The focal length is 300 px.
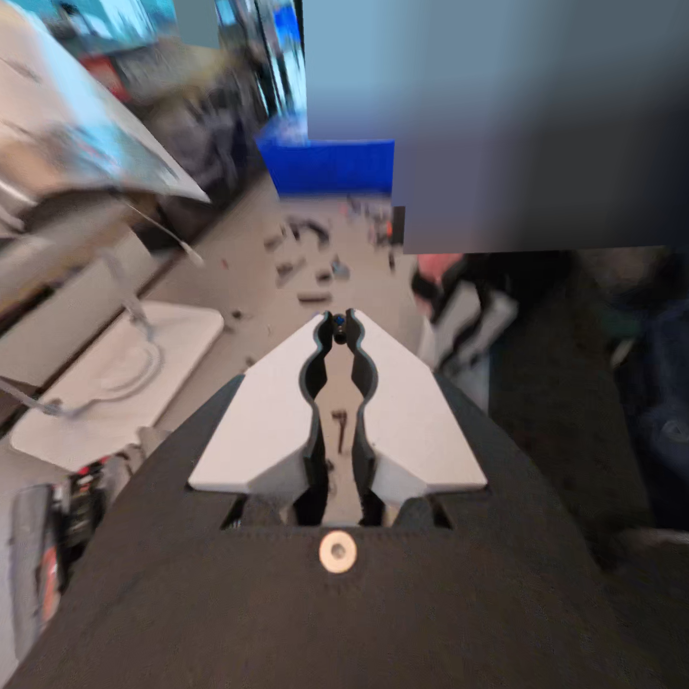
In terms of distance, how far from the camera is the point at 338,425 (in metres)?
0.287

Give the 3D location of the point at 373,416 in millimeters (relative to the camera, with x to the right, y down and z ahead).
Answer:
(7, 19, 79)

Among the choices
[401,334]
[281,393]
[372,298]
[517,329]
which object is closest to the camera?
[281,393]

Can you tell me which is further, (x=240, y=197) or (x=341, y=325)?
(x=240, y=197)

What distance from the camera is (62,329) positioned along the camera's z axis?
0.440 meters

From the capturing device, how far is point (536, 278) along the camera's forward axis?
0.740 ft

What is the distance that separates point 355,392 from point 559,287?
0.825 ft

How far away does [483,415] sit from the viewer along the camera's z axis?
0.080 meters

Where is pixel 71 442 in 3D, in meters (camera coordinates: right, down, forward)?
(-0.288, 0.103, 0.311)

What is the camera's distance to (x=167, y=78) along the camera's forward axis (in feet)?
1.479

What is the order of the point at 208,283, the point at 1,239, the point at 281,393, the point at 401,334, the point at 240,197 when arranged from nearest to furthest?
the point at 281,393, the point at 1,239, the point at 401,334, the point at 208,283, the point at 240,197

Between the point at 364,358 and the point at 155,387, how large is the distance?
0.335 metres

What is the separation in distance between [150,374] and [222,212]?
0.400m

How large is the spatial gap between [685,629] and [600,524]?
0.075 metres

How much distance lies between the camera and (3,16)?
0.884 ft

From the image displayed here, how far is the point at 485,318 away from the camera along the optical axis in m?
0.247

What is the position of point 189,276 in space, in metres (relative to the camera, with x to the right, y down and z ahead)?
(-0.251, -0.112, 0.480)

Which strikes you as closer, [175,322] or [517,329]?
[517,329]

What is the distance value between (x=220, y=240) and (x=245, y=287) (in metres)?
0.163

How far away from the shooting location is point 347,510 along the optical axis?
0.241 meters

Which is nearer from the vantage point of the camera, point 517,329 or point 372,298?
point 517,329

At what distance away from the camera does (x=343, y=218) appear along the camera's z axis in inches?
20.87

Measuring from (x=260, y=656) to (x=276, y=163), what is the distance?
0.661m
